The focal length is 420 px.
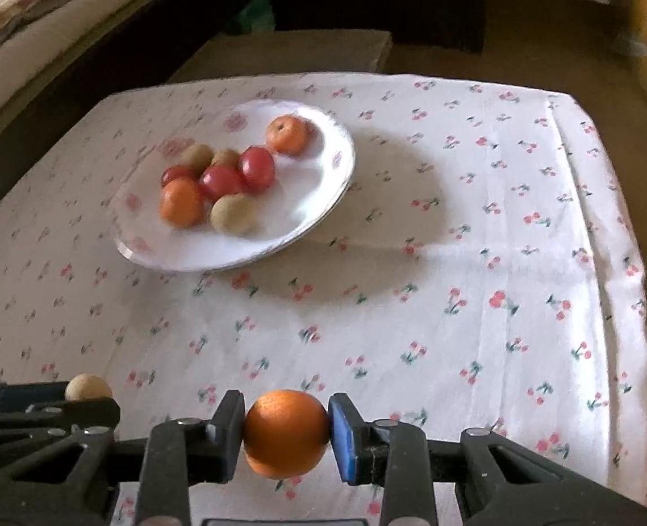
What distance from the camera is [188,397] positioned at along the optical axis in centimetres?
22.9

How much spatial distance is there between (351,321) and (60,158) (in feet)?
1.304

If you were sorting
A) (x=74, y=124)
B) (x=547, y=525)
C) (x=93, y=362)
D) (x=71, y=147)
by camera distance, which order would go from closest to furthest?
1. (x=547, y=525)
2. (x=93, y=362)
3. (x=71, y=147)
4. (x=74, y=124)

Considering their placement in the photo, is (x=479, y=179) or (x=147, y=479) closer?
(x=147, y=479)

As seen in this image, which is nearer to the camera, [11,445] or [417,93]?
[11,445]

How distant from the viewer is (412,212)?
0.291 m

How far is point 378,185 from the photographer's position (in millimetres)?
312

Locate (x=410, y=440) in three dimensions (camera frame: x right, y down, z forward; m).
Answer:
(0.020, 0.039, 0.087)

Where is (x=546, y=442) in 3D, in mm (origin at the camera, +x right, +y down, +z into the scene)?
(119, 90, 184)

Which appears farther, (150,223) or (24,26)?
(24,26)

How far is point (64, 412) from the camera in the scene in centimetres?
15.2

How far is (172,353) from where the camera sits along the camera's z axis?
0.812ft

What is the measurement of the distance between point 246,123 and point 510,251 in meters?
0.240

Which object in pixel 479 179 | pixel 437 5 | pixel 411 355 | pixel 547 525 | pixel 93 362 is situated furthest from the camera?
pixel 437 5

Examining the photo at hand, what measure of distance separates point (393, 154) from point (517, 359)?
190 mm

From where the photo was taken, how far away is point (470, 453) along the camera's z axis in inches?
3.11

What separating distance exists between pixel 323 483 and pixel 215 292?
0.462 ft

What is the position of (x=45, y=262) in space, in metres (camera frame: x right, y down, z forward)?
(-0.243, -0.006, 0.314)

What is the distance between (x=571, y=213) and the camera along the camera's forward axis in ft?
0.878

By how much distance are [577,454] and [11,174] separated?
23.48 inches

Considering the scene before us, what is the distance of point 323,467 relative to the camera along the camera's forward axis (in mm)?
196

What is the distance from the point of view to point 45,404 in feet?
0.492

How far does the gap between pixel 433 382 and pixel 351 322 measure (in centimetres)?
6.0
